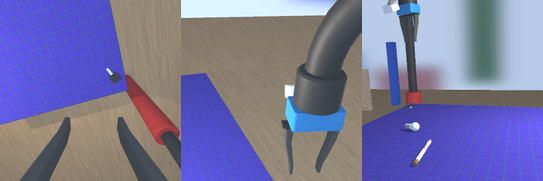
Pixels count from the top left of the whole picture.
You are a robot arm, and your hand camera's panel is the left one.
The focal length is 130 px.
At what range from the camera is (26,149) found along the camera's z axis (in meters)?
1.34

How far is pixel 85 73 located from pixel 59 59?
0.08 metres

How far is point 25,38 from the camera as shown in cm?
34.2

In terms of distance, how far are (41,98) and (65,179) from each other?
1544 millimetres

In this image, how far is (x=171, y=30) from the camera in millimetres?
863

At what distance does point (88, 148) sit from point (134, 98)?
88.9cm

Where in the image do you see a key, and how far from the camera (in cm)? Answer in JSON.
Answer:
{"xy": [113, 76], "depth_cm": 37.4}

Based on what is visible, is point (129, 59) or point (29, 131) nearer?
point (129, 59)

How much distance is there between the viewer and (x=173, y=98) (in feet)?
3.52

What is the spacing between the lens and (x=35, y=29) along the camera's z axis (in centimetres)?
33.3

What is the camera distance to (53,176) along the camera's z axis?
4.956ft

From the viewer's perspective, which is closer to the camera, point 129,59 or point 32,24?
point 32,24

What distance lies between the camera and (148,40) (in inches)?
35.21

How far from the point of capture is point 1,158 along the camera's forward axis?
1398mm

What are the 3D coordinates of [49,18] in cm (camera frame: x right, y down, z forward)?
(-10.0, -17.9, 32.3)

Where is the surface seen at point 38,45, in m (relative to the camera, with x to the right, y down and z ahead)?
(-0.138, -0.122, 0.348)

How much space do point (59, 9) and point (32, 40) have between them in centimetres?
10.4
